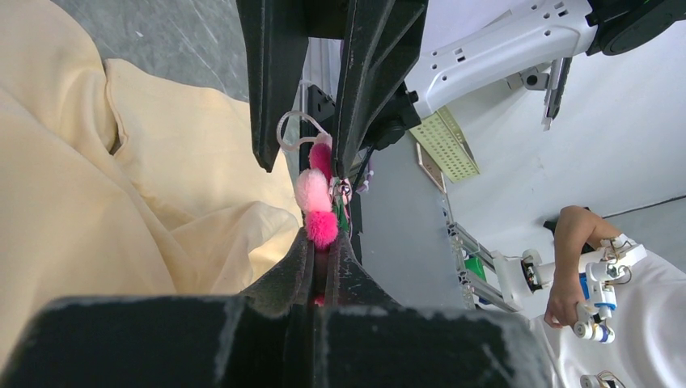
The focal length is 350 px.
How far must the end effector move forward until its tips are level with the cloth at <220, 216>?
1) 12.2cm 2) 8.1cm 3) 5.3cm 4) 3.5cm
2)
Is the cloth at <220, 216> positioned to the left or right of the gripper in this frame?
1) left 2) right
1)
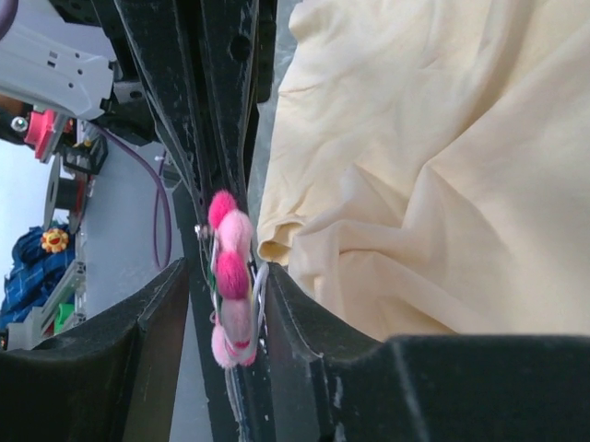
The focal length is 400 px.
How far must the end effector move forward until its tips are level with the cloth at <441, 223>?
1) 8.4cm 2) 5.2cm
1)
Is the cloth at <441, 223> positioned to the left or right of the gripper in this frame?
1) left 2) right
2)
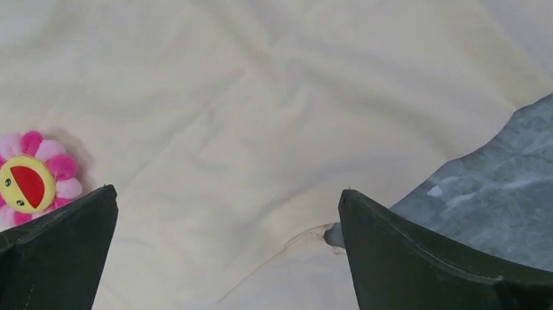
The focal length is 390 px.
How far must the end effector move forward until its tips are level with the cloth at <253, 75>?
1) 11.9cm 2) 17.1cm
1)
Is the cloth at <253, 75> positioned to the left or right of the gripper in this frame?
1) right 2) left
1)
